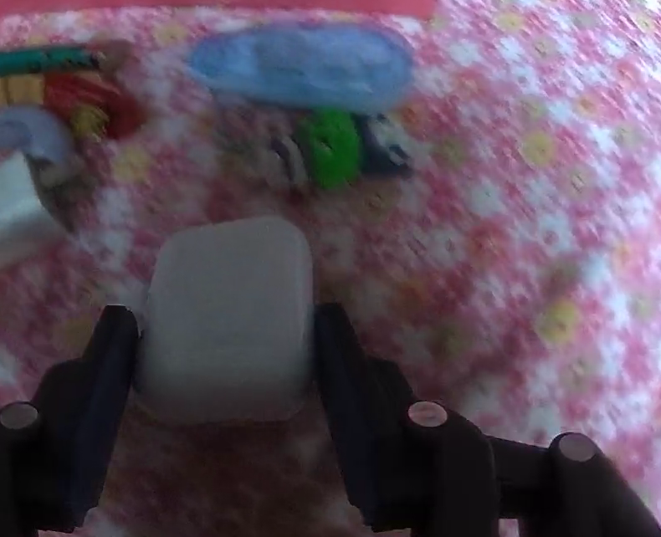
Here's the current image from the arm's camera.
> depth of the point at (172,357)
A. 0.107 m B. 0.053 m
A.
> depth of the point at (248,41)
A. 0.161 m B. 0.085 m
A.
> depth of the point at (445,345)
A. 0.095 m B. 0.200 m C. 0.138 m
C.
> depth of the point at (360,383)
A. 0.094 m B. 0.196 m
A.
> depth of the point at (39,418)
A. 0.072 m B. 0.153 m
A.
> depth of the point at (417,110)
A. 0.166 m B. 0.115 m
A.
